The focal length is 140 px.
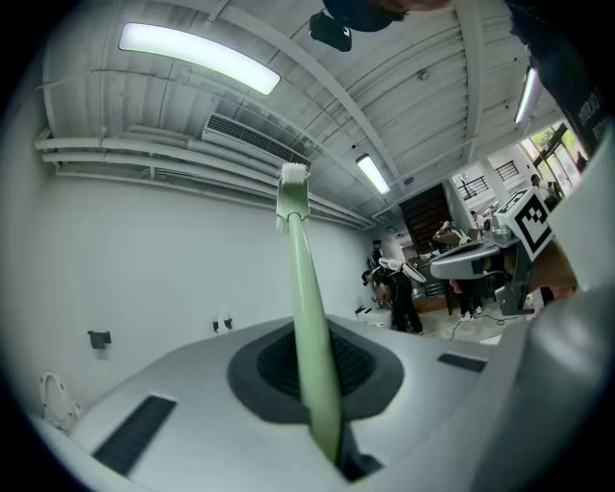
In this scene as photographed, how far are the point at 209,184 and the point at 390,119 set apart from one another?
225.3 cm

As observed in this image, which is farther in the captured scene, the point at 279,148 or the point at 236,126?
the point at 279,148

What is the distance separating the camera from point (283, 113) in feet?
3.621

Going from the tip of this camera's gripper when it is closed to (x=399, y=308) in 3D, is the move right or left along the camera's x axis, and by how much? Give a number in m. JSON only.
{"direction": "right", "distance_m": 1.264}

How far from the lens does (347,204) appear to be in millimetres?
3076

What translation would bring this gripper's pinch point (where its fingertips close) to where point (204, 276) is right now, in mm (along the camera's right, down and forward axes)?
(-961, 231, 1032)

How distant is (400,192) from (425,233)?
1.779m

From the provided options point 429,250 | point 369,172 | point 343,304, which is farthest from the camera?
point 429,250

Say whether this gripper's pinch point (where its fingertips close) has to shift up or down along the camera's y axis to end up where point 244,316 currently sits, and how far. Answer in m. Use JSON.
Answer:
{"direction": "down", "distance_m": 0.644}

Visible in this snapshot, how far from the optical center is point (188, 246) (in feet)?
3.688

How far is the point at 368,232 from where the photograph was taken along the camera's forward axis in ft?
15.169

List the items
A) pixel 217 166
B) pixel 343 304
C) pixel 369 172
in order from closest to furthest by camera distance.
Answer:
1. pixel 217 166
2. pixel 369 172
3. pixel 343 304

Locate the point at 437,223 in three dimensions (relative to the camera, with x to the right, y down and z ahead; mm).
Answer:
(3527, -596, 3176)

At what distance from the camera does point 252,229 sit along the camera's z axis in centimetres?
168.4

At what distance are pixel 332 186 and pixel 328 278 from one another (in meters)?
1.574

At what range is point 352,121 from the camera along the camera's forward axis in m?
1.291

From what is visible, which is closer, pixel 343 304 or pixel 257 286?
pixel 257 286

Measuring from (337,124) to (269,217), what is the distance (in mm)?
1427

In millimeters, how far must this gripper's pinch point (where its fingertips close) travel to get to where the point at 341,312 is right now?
2459

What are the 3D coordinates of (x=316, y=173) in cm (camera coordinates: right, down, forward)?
(11.8, -107.1, 202.7)

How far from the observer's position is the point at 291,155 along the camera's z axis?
1425 millimetres

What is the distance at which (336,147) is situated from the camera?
162.6 centimetres

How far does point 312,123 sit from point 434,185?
3309 mm

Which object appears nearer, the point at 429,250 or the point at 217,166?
the point at 217,166

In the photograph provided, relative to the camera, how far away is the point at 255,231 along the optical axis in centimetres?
170.1

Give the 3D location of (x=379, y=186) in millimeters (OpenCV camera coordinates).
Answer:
(1116, -926, 2079)

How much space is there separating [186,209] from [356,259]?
3247mm
